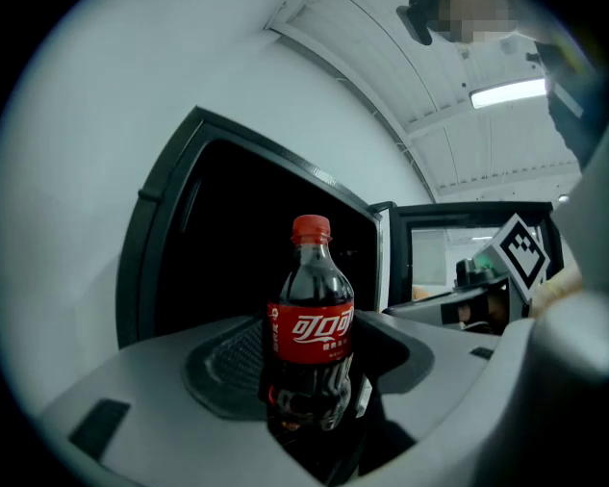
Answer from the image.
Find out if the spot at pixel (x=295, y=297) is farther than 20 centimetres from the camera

No

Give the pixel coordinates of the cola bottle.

(x=313, y=277)

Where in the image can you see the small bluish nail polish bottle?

Small bluish nail polish bottle not found

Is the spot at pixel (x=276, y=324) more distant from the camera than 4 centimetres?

Yes

